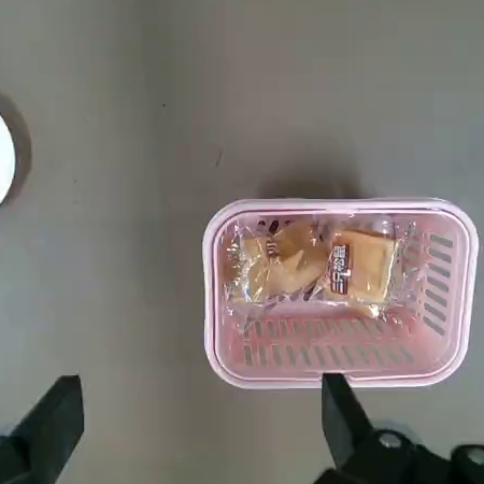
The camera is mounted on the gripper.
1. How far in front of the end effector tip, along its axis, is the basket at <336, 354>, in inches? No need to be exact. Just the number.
13
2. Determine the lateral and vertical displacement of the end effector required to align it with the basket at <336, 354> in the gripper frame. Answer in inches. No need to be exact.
right by 5 and down by 5
